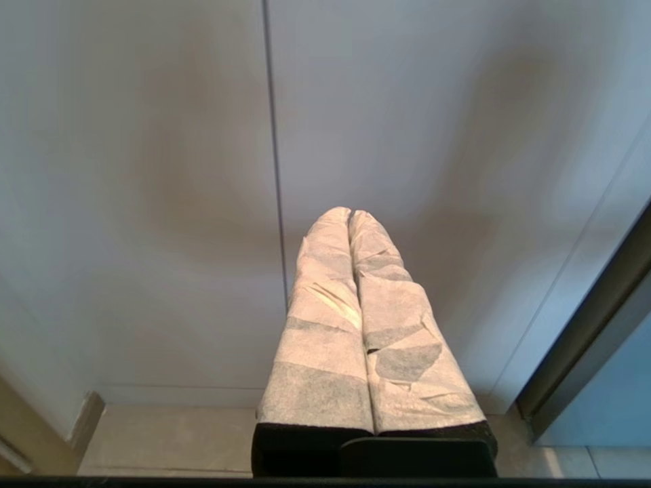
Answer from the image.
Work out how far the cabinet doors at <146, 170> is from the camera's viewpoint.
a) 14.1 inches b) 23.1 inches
b)
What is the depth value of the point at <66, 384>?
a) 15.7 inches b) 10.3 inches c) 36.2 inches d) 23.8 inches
c)
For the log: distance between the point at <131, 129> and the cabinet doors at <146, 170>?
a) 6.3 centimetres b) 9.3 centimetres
a)
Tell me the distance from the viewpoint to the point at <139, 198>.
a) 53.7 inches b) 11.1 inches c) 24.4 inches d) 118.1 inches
c)
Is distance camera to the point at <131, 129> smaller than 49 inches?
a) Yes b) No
a)
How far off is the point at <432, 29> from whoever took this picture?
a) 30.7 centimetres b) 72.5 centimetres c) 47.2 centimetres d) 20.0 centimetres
c)
